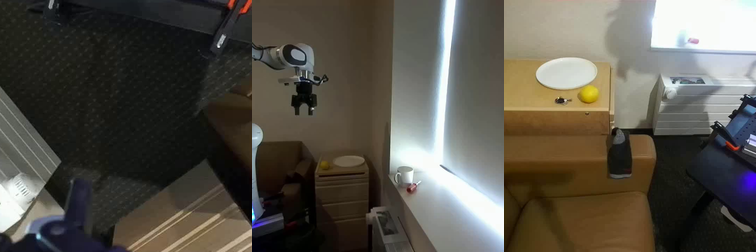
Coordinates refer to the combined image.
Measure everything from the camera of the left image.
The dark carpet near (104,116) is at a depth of 140.7 centimeters.
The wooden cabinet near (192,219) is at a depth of 98.8 centimeters.
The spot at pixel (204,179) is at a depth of 119.0 centimeters.
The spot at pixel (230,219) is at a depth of 85.6 centimeters.
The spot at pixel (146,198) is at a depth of 145.1 centimeters.
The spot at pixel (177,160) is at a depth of 141.9 centimeters.
